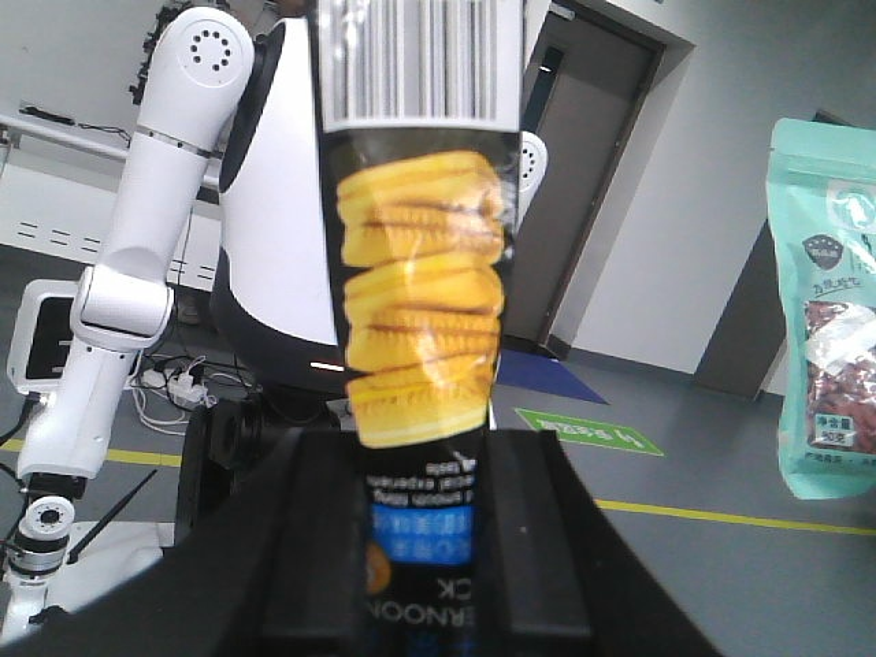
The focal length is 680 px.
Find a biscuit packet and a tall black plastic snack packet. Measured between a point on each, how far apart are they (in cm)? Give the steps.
Biscuit packet: pixel (823, 164), depth ≈ 34.8 cm
Tall black plastic snack packet: pixel (418, 75), depth ≈ 8.5 cm
Difference across the image ≈ 20.7 cm
Depth difference = 34.8 - 8.5 = 26.3 cm
Total distance = sqrt(difference across the image^2 + depth difference^2) = sqrt(20.7^2 + 26.3^2) = 33.5 cm
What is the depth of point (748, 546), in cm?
261.8
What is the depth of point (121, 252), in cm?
74.0
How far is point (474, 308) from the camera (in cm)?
9.0
